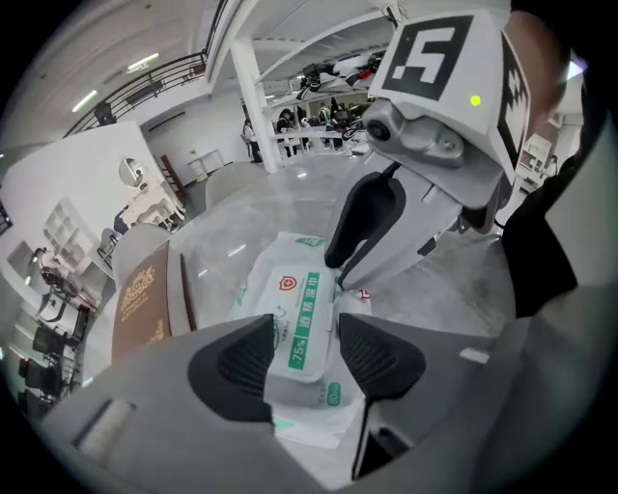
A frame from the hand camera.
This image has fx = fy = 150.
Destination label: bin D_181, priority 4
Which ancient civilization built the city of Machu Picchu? The Inca
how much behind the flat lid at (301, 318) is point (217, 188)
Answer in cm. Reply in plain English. Point (217, 188) is farther by 46.4 cm.
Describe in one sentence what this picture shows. A fisheye view shows two grippers around a white and green pack of wipes on a grey table, with a brown book-like object to the left and a large white room with people and furniture behind.
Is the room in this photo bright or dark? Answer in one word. Bright
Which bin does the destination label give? Bin D_181
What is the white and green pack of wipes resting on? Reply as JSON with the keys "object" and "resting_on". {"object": "pack of wipes", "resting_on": "table"}
